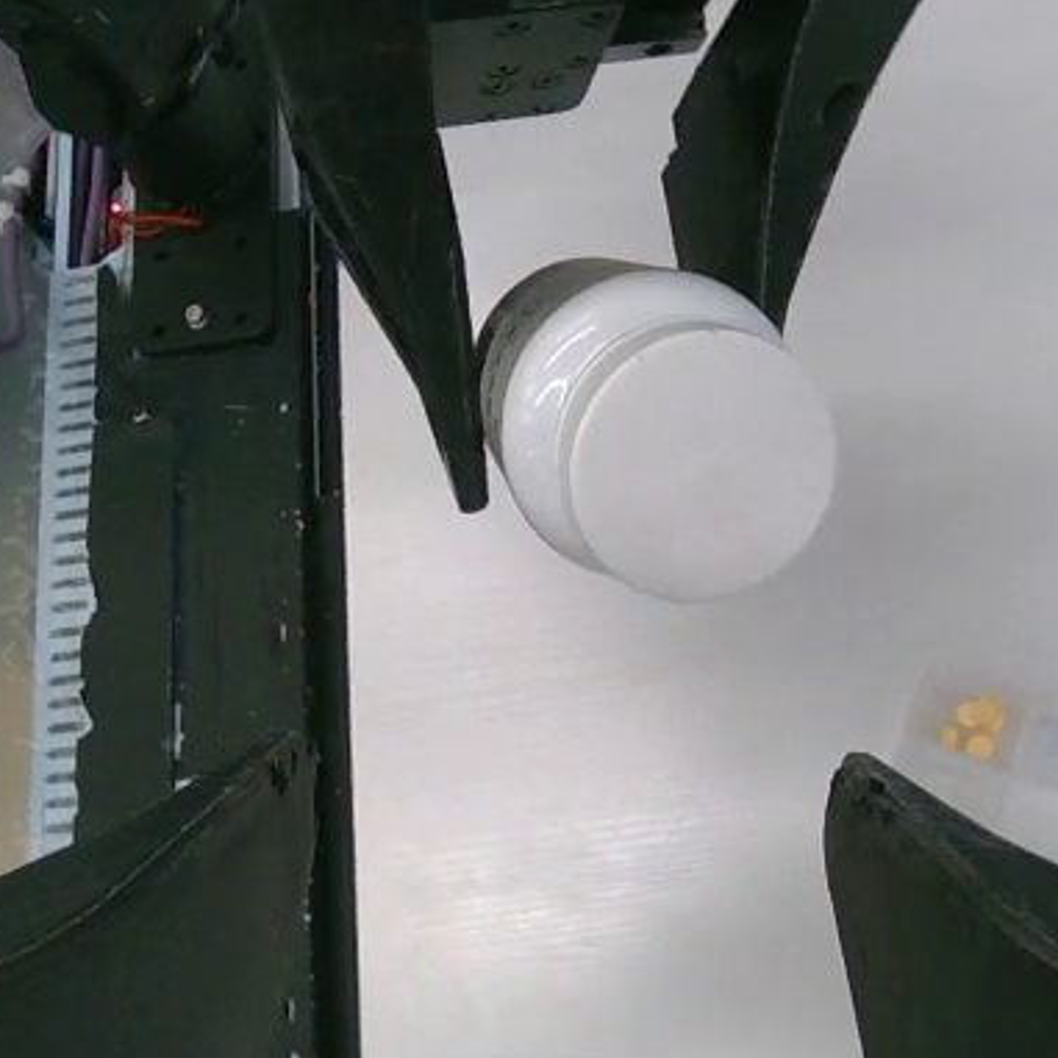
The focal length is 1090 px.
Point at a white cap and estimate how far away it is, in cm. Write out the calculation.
Location: (692, 462)
Opposite edges: (578, 526), (822, 404)
Apparent size = √((822 - 578)² + (526 - 404)²) = 273 px
Physical size ≈ 3.7 cm
Distance = focal length × physical size / apparent size = 1090 × 3.7 / 273 = 14.8 cm
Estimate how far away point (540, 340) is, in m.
0.17
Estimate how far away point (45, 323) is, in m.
0.52
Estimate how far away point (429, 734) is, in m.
0.45
